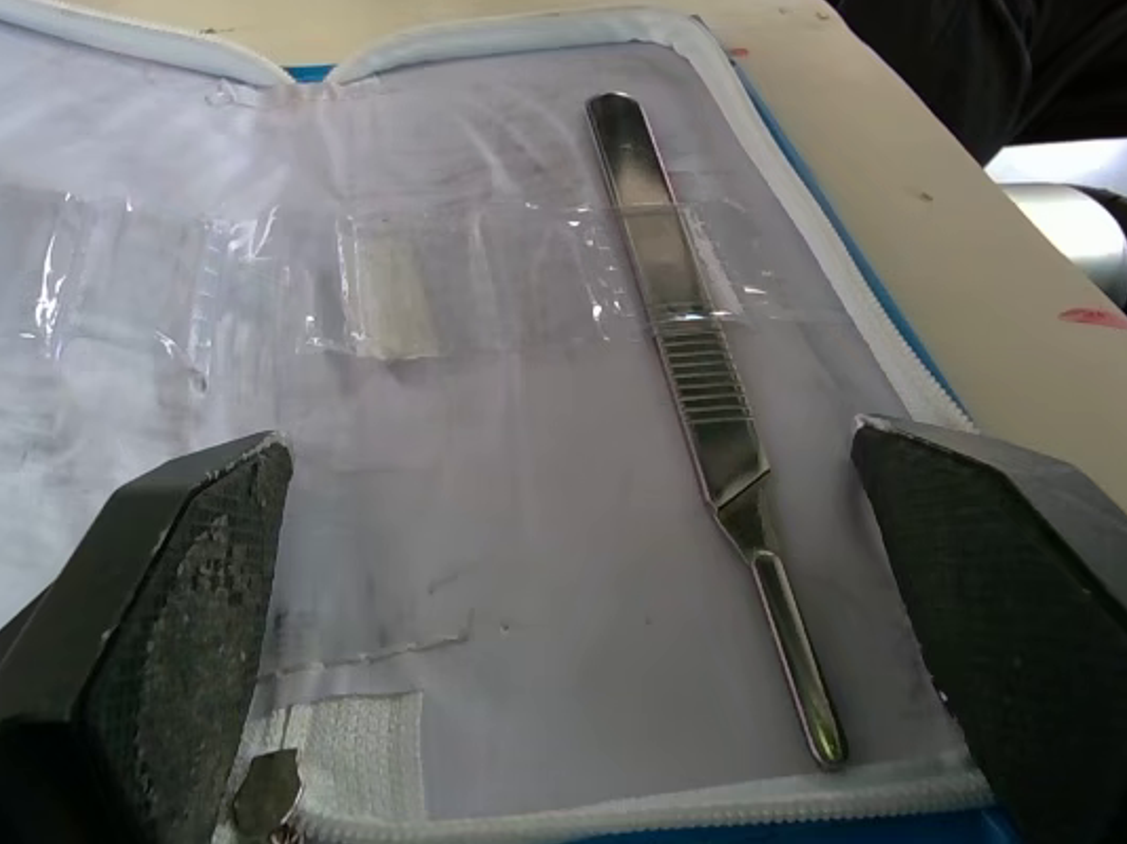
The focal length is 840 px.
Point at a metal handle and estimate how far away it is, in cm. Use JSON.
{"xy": [803, 676], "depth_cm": 8.5}
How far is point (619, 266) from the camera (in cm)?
12.7
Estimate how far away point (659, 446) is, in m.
0.103
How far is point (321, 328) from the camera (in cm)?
12.1
